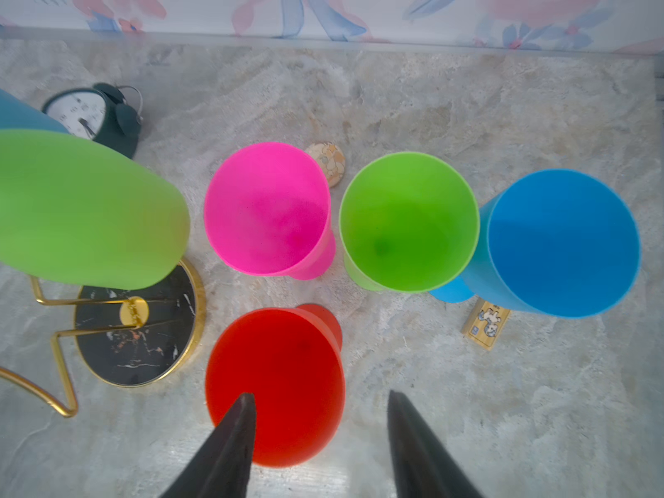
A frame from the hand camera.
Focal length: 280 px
[request] Depth-wise, the spot at (569, 262) or the spot at (212, 162): which comes first?
1) the spot at (569, 262)
2) the spot at (212, 162)
[reply] 1
[request] Please report the distance between the lens and the spot at (560, 323).
1) 318 mm
2) 755 mm
3) 490 mm
[reply] 1
[request] What's the z-distance of the spot at (653, 27) from the camera?
1) 349 mm
2) 163 mm
3) 76 mm
4) 745 mm
[reply] 1
[request] Distance of the spot at (653, 27) relative to the spot at (212, 162)?
1) 390 mm
2) 790 mm
3) 274 mm
4) 555 mm
[reply] 4
[request] Distance of the spot at (388, 385) from the lens?
1) 214 mm
2) 314 mm
[reply] 2
[request] Estimate the distance between the camera and the spot at (180, 372).
1) 324 mm
2) 174 mm
[reply] 1
